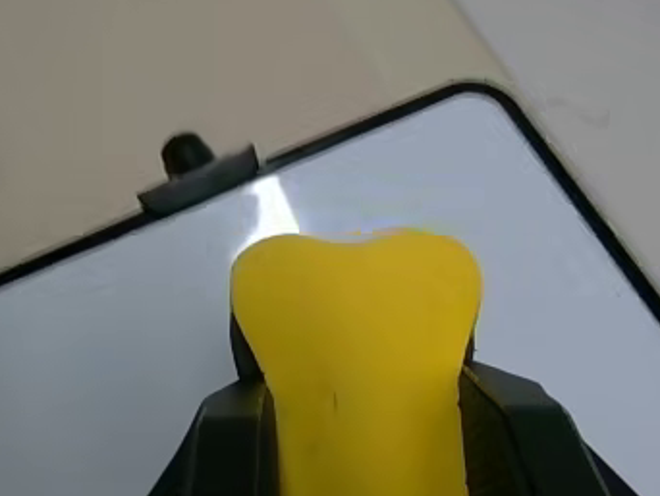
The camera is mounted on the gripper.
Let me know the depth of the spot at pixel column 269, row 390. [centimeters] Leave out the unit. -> 9.1
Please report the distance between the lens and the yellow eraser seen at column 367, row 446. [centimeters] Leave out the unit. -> 8.8
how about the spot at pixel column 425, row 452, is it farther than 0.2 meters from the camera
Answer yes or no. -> no
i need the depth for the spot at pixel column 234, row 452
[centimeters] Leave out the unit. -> 7.4
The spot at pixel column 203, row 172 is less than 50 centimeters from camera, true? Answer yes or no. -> yes
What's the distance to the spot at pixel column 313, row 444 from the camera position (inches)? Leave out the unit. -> 3.4
